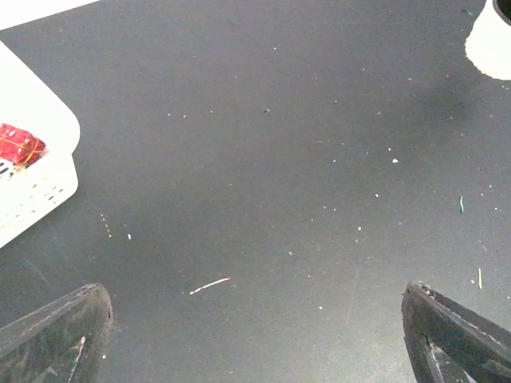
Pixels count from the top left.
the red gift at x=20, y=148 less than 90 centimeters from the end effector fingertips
Yes
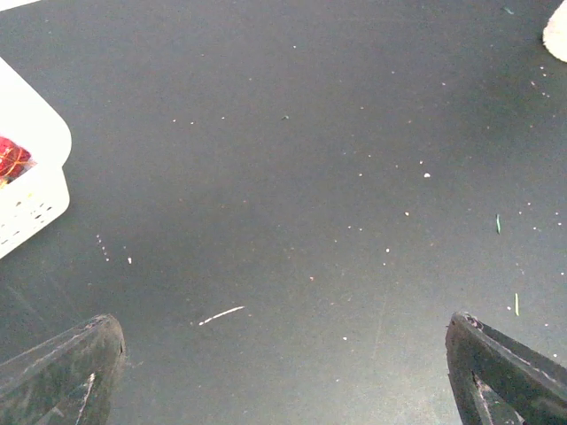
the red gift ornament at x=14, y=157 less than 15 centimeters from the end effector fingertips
No
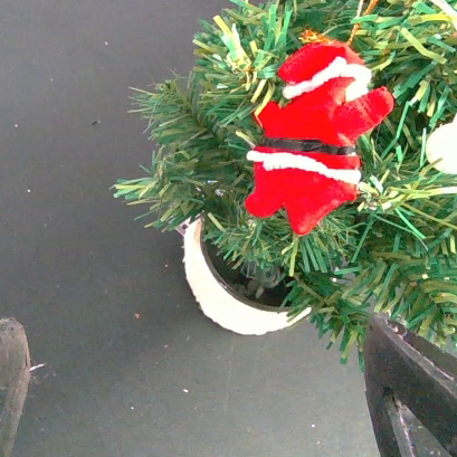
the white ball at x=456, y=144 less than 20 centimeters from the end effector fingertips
Yes
